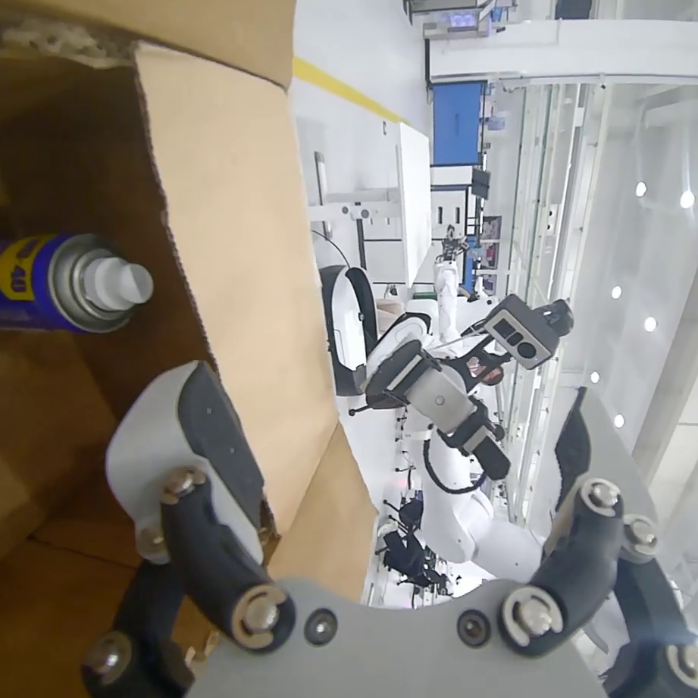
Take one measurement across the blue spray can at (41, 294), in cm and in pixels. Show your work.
True span ≈ 3.9 cm
Endpoints: (41, 236), (41, 329)
Apparent span = 329 − 236 = 93 px
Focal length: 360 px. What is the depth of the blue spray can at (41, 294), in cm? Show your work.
Distance = focal length × true span ÷ apparent span = 360 × 3.9 ÷ 93 = 15.1 cm
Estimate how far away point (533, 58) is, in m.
4.404
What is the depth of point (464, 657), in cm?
5.3
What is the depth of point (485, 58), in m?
4.669
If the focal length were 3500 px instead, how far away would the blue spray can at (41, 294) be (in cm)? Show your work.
Distance = focal length × true span ÷ apparent span = 3500 × 3.9 ÷ 93 = 146.8 cm
